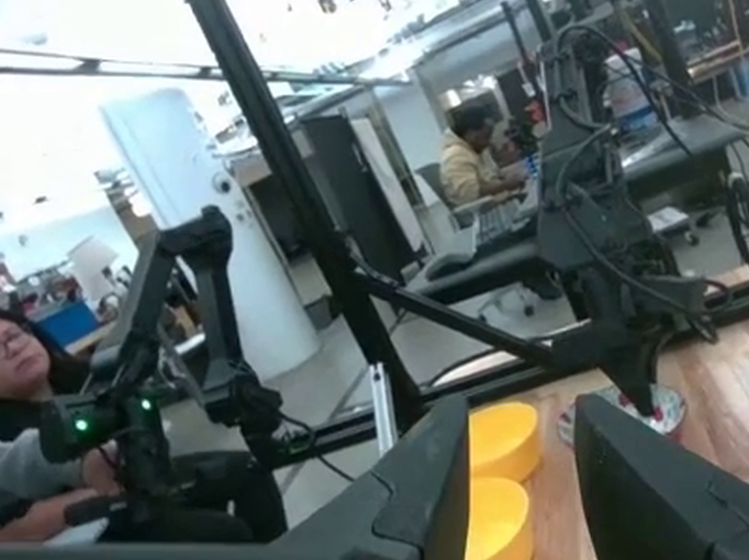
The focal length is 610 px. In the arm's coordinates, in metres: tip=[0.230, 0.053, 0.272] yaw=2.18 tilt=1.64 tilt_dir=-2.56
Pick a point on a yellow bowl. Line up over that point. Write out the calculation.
Yellow bowl: at (501, 521)
Where the gripper would land: below the image
Offset right in the image ~ -0.073 m
Offset up in the image ~ 0.341 m
Image right, in the arm's axes = (cos(yaw), sin(yaw)) = (cos(2.18), sin(2.18)) = (-0.572, 0.820)
Image up, in the arm's axes = (-sin(yaw), cos(yaw)) = (-0.820, -0.572)
Move = offset right * image right + offset up * image up = -0.073 * (-0.572, 0.820) + 0.341 * (-0.820, -0.572) = (-0.238, -0.255) m
Goal = tip + move = (0.230, 0.053) + (-0.238, -0.255) = (-0.008, -0.202) m
Length of the move = sqrt((-0.238)**2 + (-0.255)**2) = 0.349 m
Already lined up (within 0.02 m)? 0.349 >= 0.02, so no
